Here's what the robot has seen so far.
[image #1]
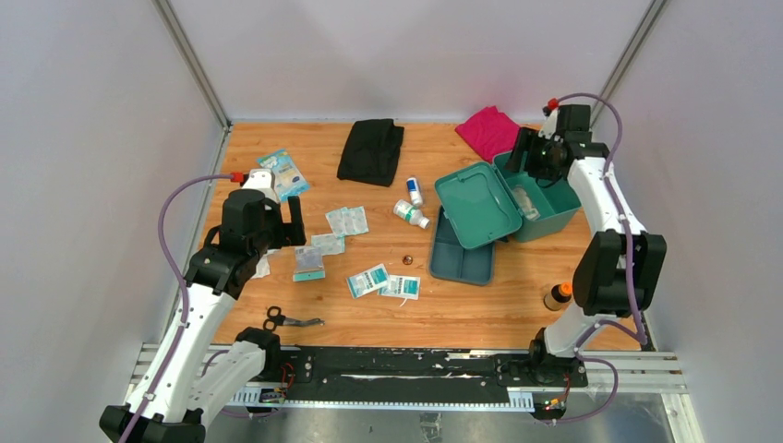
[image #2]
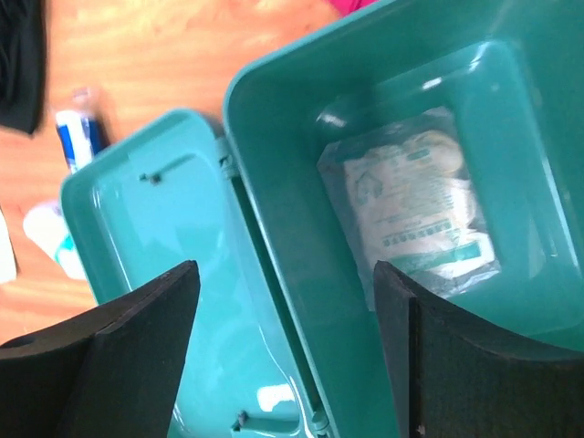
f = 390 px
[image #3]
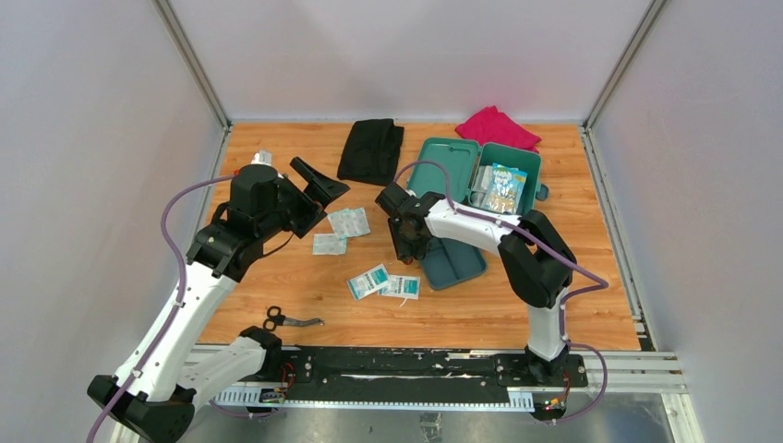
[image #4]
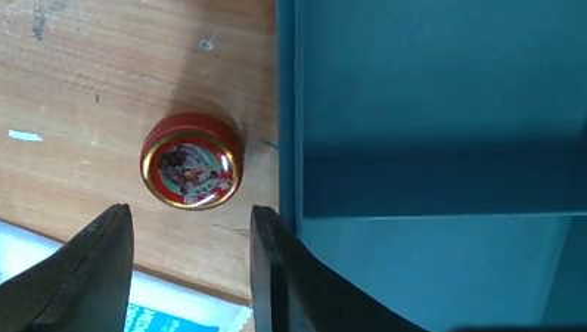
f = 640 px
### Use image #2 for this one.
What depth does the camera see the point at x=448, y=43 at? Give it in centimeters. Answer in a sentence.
By my estimate, the point at x=448, y=43 is 23.0cm from the camera.

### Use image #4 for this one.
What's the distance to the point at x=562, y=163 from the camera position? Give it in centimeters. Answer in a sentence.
The range from the camera to the point at x=562, y=163 is 15.8cm.

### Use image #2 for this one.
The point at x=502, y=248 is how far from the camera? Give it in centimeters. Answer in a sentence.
The distance between the lens and the point at x=502, y=248 is 25.4cm.

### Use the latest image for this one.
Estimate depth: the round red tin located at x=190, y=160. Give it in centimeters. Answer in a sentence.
By my estimate, the round red tin located at x=190, y=160 is 15.4cm from the camera.

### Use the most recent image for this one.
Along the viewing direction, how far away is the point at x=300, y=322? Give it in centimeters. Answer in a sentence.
The z-distance from the camera to the point at x=300, y=322 is 8.2cm.

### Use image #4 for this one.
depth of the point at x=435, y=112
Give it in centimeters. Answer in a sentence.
The camera is separated from the point at x=435, y=112 by 15.4cm.

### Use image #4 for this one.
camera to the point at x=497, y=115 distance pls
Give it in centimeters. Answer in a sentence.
The point at x=497, y=115 has a depth from the camera of 15.6cm.

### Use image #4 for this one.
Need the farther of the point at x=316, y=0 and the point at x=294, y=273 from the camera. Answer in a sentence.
Of the point at x=316, y=0 and the point at x=294, y=273, the one farther from the camera is the point at x=316, y=0.

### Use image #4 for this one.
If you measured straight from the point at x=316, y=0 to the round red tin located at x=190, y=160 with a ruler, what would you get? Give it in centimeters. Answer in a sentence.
The real-world distance between the point at x=316, y=0 and the round red tin located at x=190, y=160 is approximately 4.9cm.

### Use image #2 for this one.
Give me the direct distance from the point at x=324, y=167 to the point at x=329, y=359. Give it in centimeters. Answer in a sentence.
From the point at x=324, y=167 to the point at x=329, y=359 it is 13.1cm.

